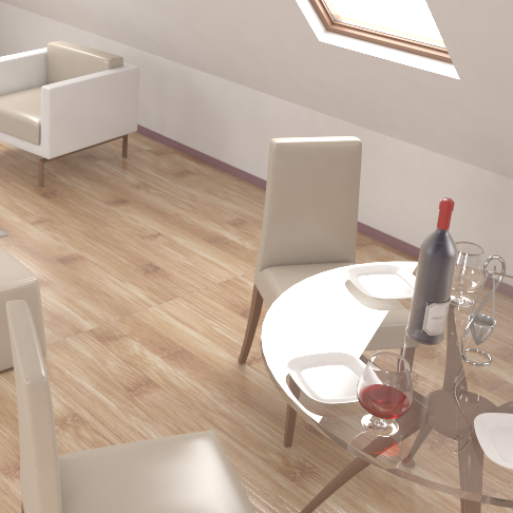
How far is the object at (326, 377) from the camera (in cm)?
248.5
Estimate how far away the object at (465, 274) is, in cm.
293.1
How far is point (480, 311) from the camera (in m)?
2.54
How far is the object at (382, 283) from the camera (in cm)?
301.7
